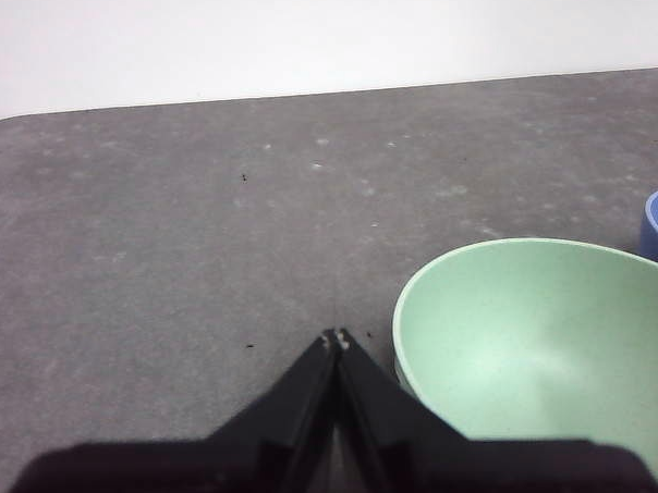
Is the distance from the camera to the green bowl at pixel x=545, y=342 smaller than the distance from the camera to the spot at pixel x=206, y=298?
Yep

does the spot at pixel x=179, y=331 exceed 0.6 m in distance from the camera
Nope

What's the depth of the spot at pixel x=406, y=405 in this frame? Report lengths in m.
The camera is 0.089 m from the spot at pixel x=406, y=405.

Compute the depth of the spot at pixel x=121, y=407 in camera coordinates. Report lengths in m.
The camera is 0.273 m from the spot at pixel x=121, y=407.

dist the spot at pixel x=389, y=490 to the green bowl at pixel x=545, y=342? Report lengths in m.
Best guess: 0.229 m.

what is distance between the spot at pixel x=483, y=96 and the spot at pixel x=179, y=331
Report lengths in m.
Roughly 0.588 m in a straight line.

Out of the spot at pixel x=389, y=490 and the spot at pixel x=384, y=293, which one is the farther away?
It would be the spot at pixel x=384, y=293.

